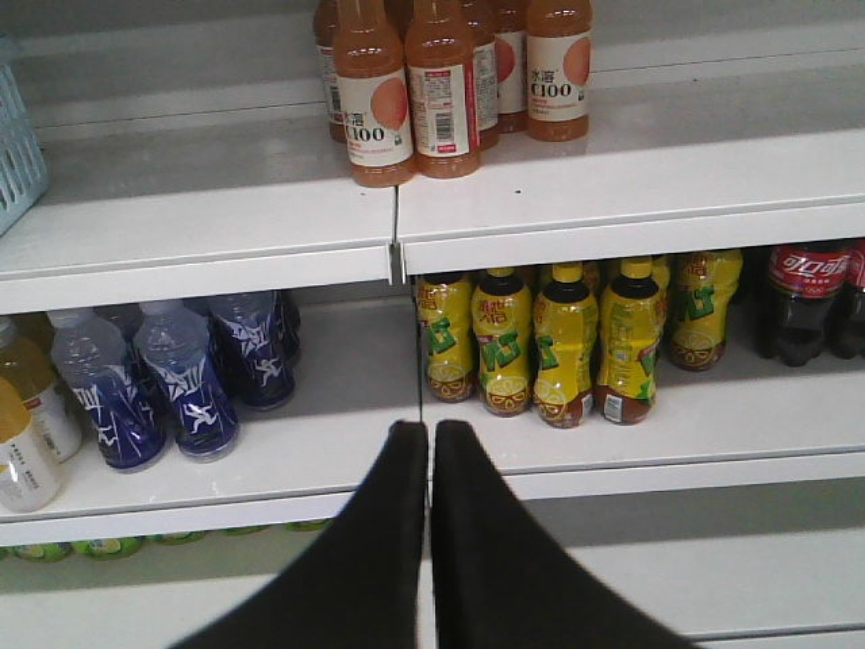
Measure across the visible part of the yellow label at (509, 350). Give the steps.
Physical size ≈ 5.4 cm
Edges: (480, 350), (529, 350)
Size in pixels = 529 - 480 = 49 px
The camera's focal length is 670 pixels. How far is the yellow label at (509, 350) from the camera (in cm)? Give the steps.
Depth = focal length * physical size / size in pixels = 670 * 5.4 / 49 = 73.8 cm
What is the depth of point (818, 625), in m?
0.811
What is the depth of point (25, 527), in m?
0.721
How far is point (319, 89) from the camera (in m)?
0.826
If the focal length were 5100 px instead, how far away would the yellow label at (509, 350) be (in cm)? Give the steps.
Depth = focal length * physical size / size in pixels = 5100 * 5.4 / 49 = 562.0 cm
